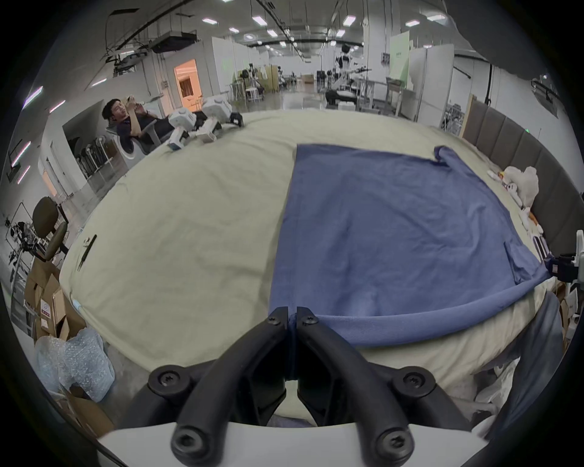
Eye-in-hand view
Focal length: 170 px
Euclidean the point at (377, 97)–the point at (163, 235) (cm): 555.5
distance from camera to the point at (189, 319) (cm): 16.3
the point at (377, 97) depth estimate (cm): 339.6
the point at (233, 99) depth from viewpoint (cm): 463.5
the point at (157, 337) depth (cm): 14.3
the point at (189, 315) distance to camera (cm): 16.6
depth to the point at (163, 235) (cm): 25.2
